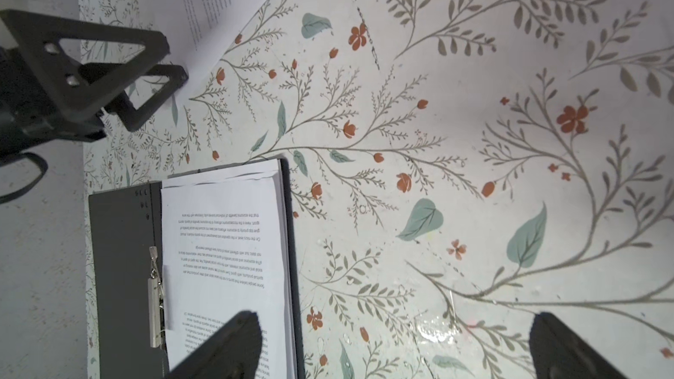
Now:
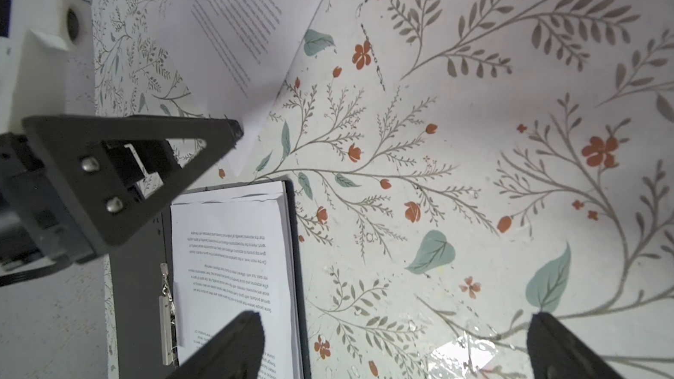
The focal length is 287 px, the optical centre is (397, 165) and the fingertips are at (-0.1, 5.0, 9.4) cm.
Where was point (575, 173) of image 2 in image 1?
[551, 140]
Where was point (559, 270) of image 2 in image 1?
[536, 228]
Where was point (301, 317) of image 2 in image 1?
[294, 291]
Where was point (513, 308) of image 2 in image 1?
[495, 265]
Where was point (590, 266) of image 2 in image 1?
[563, 223]
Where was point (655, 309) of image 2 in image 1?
[618, 256]
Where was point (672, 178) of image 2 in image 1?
[633, 140]
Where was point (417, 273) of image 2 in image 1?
[408, 239]
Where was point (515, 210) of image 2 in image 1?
[498, 175]
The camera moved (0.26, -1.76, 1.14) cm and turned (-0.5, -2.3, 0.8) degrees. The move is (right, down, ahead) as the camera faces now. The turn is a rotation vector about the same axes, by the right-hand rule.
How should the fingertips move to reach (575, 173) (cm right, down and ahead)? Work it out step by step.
In image 1: (551, 140)
Lens distortion: small
With the camera's turn undone = (551, 140) rotated by (0.5, 2.3, -0.8) degrees = (566, 135)
Disparity in y = 135 − 173 = -38 px
Pixels from centre = 135 − 165 = -30 px
Depth = (focal length × move down − pixels from centre × move ahead) ÷ disparity = (287 × (-1.76) − (-30) × 1.14) ÷ (-38) = (-505.12 − (-34.2)) ÷ (-38) = -470.92 ÷ (-38) = 12.4 cm
Right of the camera = (x − centre x) × depth ÷ focal length = (575 − 397) × 12.4 ÷ 287 = 7.7 cm
Down from the camera = (y − centre y) × depth ÷ focal length = (173 − 165) × 12.4 ÷ 287 = 0.3 cm
From the fingertips = (right, down, depth) − fingertips = (7.7, 0.3, 12.4) − (-0.1, 5.0, 9.4) = (7.8, -4.7, 3.0) cm
If I closed now, would that point be between the fingertips? no
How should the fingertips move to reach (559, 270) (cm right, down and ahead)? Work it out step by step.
In image 1: (536, 228)
Lens distortion: small
With the camera's turn undone = (536, 228) rotated by (0.5, 2.3, -0.8) degrees = (551, 225)
Disparity in y = 225 − 270 = -45 px
Pixels from centre = 225 − 165 = 60 px
Depth = (focal length × move down − pixels from centre × move ahead) ÷ disparity = (287 × (-1.76) − 60 × 1.14) ÷ (-45) = (-505.12 − 68.4) ÷ (-45) = -573.52 ÷ (-45) = 12.7 cm
Right of the camera ≈ 7.2 cm
Down from the camera ≈ 4.4 cm
From the fingertips = (right, down, depth) − fingertips = (7.2, 4.4, 12.7) − (-0.1, 5.0, 9.4) = (7.3, -0.6, 3.3) cm
If I closed now, would that point be between the fingertips? no
